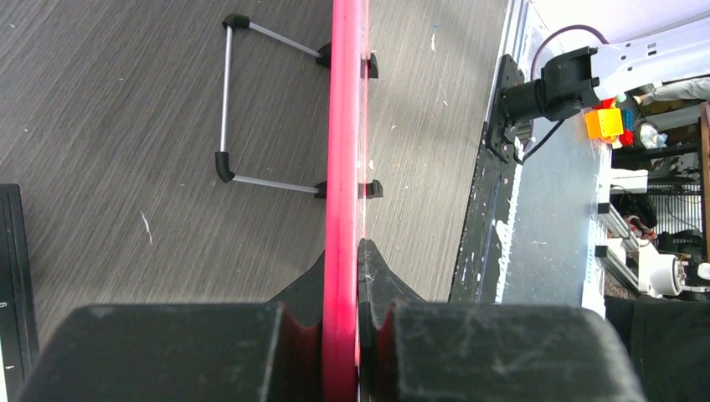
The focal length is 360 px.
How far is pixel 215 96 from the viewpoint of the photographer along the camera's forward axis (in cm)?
31.5

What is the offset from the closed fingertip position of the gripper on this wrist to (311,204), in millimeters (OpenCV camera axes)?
(-42, -16, 218)

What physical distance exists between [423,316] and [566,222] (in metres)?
0.864

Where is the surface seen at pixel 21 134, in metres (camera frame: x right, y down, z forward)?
(-0.215, -0.045, 0.231)

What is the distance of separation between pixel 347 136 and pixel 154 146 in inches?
10.07

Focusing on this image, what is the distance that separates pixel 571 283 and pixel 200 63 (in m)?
0.797

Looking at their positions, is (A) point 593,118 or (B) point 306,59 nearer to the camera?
(B) point 306,59

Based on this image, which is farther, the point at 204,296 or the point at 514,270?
the point at 514,270

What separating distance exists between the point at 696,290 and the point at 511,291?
77.3 centimetres

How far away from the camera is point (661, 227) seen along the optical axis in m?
3.179

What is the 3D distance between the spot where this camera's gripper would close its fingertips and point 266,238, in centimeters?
20.1

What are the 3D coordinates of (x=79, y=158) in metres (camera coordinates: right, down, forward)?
(-0.192, -0.031, 0.249)

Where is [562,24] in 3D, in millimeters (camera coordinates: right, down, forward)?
(465, -400, 801)

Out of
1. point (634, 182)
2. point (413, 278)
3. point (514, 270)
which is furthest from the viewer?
point (634, 182)

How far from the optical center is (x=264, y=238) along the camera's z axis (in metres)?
0.333

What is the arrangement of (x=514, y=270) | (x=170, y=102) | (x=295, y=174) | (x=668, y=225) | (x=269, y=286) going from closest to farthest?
(x=170, y=102)
(x=269, y=286)
(x=295, y=174)
(x=514, y=270)
(x=668, y=225)

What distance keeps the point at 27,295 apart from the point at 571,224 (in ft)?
2.897

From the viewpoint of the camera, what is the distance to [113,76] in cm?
26.6

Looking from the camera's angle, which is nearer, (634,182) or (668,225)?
(668,225)

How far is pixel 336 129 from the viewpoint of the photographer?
79mm

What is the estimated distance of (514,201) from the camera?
0.632 m

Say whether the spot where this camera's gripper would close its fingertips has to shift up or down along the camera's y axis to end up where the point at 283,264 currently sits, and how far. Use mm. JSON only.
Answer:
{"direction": "down", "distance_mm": 40}

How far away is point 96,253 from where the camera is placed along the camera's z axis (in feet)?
0.822

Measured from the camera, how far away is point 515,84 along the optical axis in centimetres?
65.9

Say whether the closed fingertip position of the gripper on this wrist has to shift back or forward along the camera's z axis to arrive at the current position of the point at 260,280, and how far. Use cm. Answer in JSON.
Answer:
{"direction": "forward", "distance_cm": 17.7}

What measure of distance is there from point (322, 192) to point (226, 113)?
0.392 ft

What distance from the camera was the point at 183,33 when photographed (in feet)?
0.989
